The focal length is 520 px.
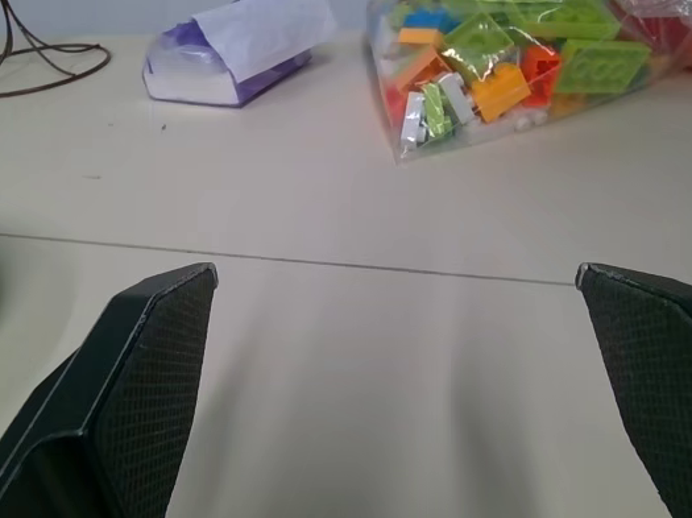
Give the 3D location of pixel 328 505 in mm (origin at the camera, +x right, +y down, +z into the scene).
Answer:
(-5, 73, 153)

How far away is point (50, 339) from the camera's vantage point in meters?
0.209

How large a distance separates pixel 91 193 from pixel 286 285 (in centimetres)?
15.4

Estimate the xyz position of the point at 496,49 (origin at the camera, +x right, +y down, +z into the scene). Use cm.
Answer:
(9.6, -13.4, 33.6)

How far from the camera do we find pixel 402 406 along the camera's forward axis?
18.2 cm

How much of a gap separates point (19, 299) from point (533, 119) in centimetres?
32.4

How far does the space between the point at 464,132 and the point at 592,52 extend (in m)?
0.105

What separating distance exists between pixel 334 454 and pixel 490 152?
9.18 inches

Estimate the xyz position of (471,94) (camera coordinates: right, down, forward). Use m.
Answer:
(0.079, -0.105, 0.334)

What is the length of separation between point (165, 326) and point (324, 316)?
0.473 feet

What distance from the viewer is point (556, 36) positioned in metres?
0.343

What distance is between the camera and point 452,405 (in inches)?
7.19

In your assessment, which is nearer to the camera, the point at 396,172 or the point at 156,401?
the point at 156,401

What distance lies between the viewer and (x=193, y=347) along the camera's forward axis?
8.8 cm

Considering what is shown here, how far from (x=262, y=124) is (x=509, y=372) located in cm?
26.3

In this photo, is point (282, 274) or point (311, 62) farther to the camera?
point (311, 62)

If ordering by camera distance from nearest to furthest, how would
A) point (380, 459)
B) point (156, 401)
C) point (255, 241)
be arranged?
point (156, 401) < point (380, 459) < point (255, 241)

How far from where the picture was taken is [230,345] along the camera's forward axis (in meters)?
0.205

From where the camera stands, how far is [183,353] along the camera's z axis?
8.3cm

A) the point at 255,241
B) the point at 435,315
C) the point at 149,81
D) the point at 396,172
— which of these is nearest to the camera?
the point at 435,315

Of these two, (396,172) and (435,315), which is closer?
(435,315)

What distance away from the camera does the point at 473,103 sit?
0.335 meters

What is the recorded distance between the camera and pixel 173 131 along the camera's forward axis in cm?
37.6
